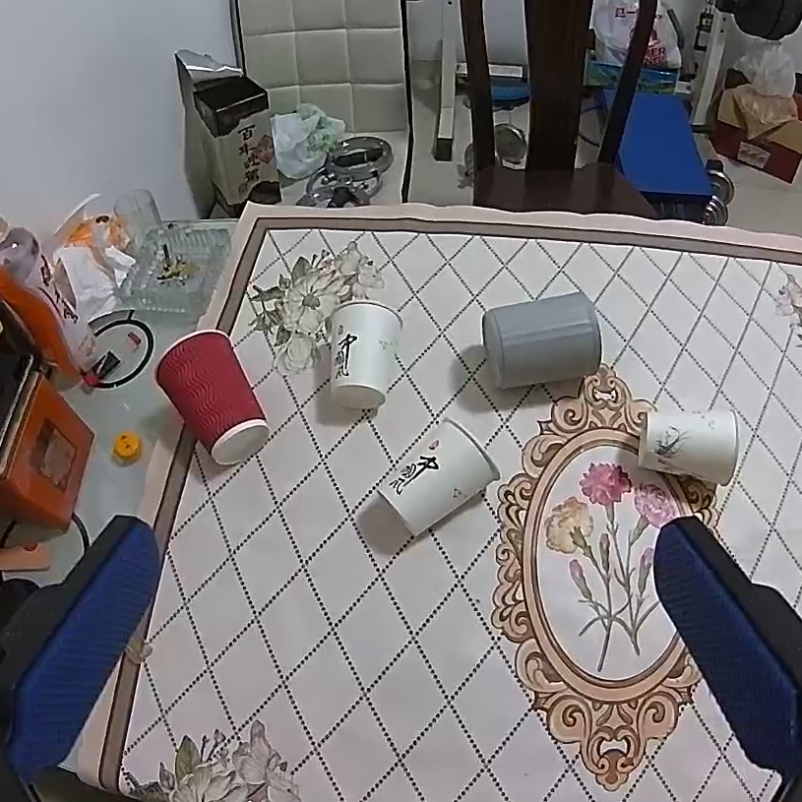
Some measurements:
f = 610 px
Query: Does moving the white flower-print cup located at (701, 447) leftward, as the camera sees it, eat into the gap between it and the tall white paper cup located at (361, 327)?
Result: yes
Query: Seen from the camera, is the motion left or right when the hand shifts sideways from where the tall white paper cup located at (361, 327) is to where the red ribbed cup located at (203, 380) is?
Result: left
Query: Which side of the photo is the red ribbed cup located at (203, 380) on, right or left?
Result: left
